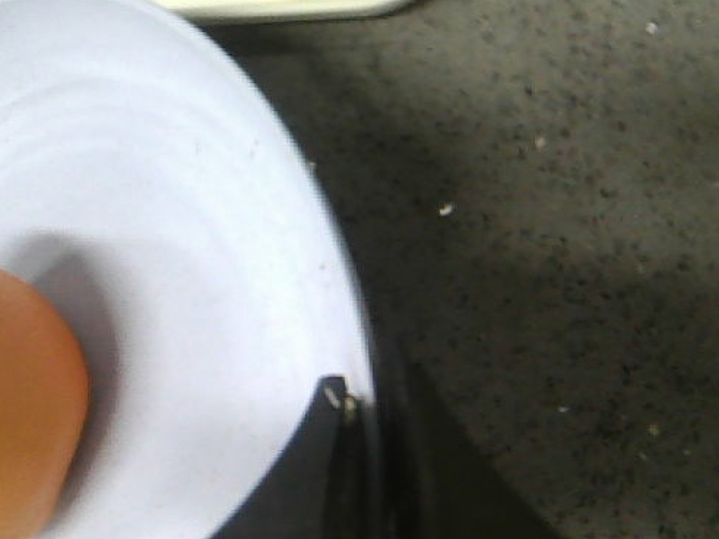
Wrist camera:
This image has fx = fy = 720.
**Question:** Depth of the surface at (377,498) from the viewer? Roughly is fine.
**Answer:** Approximately 100 millimetres.

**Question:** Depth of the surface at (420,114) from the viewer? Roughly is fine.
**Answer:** Approximately 200 millimetres.

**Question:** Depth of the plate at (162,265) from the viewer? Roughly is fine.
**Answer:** Approximately 175 millimetres.

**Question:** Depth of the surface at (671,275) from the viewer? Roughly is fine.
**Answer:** Approximately 182 millimetres.

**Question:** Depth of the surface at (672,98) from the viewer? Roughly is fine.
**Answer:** Approximately 184 millimetres.

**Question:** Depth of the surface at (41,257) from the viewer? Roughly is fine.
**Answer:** Approximately 193 millimetres.

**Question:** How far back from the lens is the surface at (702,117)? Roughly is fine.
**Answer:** I'd say 182 millimetres.

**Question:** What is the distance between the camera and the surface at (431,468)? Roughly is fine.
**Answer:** Maybe 85 millimetres.

